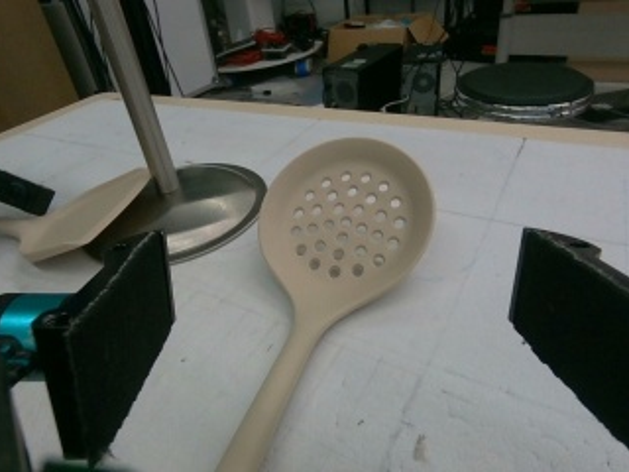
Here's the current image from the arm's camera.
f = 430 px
Prompt: Determine whether pixel <28, 353> is located at a distance greater than 85 mm from the camera. Return a boolean.
Response: False

Prompt: Which is closer to the camera if you compare pixel <228, 319> and pixel <4, 120>? Answer in a sentence.
Response: Pixel <228, 319> is nearer the lens.

Prompt: Farther one, pixel <343, 160> or pixel <12, 107>? Answer in a sentence.
Response: My answer is pixel <12, 107>.

Prompt: Which is farther from the spot the photo was taken from, pixel <146, 152> or pixel <539, 91>? Answer in a sentence.
Response: That would be pixel <539, 91>.

Prompt: Find the real distance, not the image one, between pixel <12, 107> and pixel <4, 120>. In millimeters, please. Tell me briefly.
Response: Roughly 66 mm.

